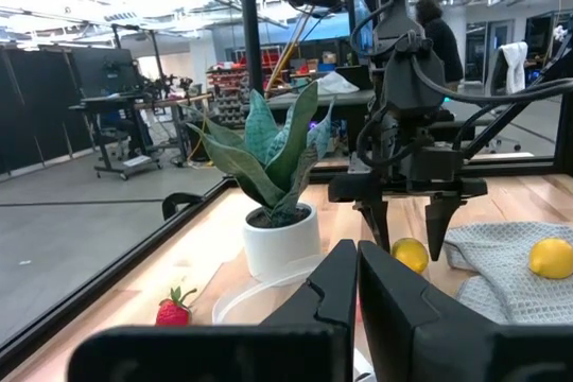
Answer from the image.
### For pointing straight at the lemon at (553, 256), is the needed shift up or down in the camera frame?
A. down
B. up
A. down

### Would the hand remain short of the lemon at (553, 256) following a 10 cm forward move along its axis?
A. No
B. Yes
B. Yes

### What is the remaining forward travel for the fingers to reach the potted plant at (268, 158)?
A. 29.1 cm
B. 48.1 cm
A. 29.1 cm

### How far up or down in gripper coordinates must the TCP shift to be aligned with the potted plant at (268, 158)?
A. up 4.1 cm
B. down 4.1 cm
B. down 4.1 cm

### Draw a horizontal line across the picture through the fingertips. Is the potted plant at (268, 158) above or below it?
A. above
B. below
A. above

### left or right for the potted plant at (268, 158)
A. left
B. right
A. left

